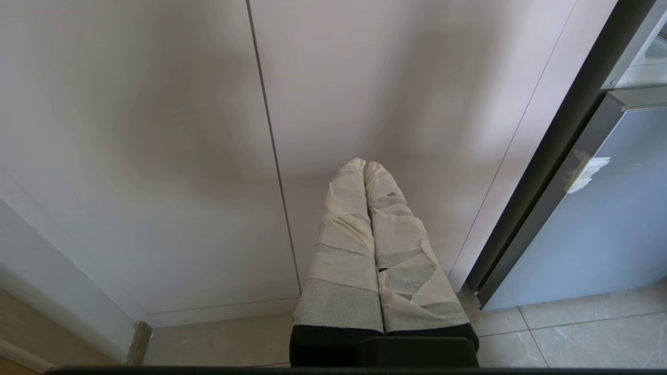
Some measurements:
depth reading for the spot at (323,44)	478 millimetres
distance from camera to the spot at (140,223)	685 millimetres
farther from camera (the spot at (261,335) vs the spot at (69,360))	the spot at (261,335)
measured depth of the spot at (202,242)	766 millimetres
